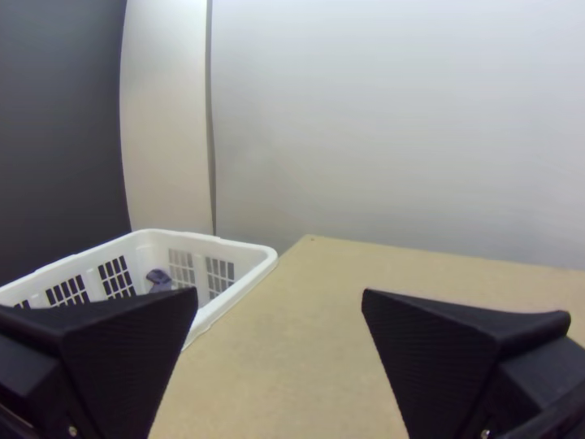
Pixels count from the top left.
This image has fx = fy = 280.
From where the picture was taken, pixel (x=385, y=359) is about 8.7 cm away.
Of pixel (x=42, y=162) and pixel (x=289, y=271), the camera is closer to pixel (x=289, y=271).
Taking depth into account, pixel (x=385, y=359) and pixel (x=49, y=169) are 119.2 cm apart.
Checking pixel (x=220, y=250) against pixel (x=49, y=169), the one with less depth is pixel (x=220, y=250).
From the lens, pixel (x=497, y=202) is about 52.9 cm away.
